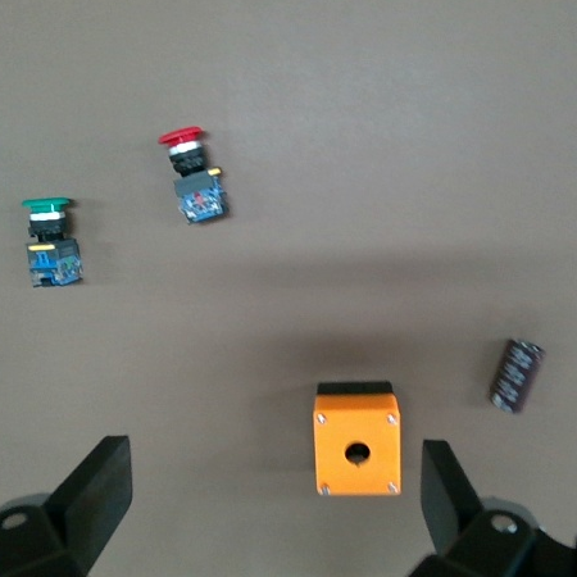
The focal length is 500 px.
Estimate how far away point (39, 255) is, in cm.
43.0
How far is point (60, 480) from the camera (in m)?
0.518
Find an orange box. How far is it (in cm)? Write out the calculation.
Position in the image: (357, 419)
Edge pixels: (357, 382), (357, 494)
Size in the image = 494 - 382 = 112 px
Real size ≈ 9.7 cm
Depth = focal length · real size / size in the image = 500 · 9.7 / 112 = 43.3 cm
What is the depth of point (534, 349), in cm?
44.1
